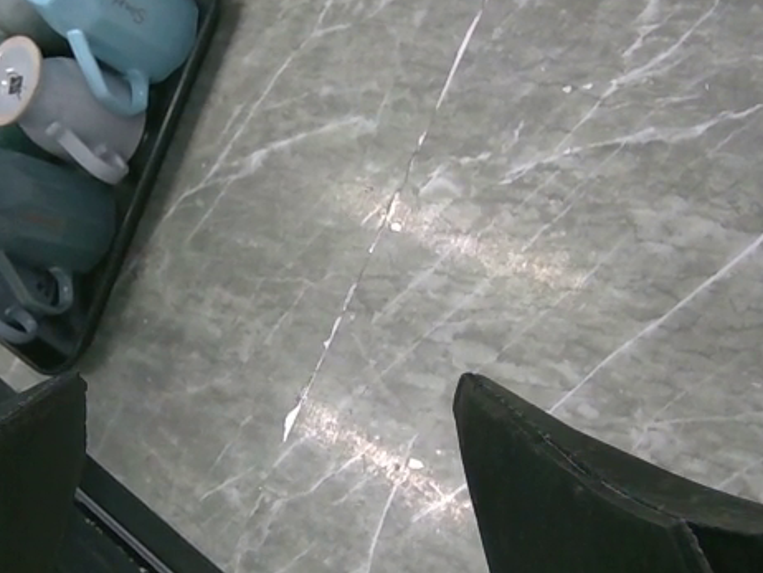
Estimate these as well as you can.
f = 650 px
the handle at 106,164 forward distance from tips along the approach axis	31 cm
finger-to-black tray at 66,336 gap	43 cm
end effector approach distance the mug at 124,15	36 cm
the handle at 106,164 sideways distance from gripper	left 14 cm
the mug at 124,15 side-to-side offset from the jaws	left 12 cm
